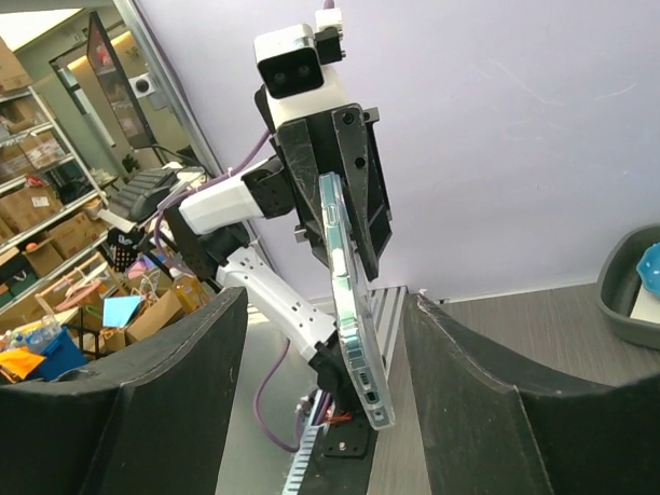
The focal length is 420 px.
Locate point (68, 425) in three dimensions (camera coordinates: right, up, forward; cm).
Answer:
(-3.1, -2.1, 5.0)

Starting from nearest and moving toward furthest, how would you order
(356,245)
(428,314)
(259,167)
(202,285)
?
(428,314)
(356,245)
(259,167)
(202,285)

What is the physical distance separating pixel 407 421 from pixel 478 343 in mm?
591

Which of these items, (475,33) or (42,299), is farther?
(42,299)

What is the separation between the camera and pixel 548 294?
0.74 m

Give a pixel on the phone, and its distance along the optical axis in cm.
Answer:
(346, 294), 18.5 cm

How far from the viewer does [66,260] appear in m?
3.58

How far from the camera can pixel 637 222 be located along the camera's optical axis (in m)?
0.72

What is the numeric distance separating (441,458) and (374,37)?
0.70 metres

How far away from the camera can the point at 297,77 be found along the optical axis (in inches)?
11.69

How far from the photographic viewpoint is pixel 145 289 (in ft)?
10.03

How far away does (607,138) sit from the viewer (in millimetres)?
666

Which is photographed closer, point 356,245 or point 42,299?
point 356,245

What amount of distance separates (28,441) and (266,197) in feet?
1.36

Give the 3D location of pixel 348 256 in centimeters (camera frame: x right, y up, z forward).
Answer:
(0.9, -0.4, 20.7)

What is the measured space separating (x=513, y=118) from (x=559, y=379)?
708 millimetres

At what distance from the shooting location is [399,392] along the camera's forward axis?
680 mm

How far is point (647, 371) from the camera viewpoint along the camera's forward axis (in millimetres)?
552
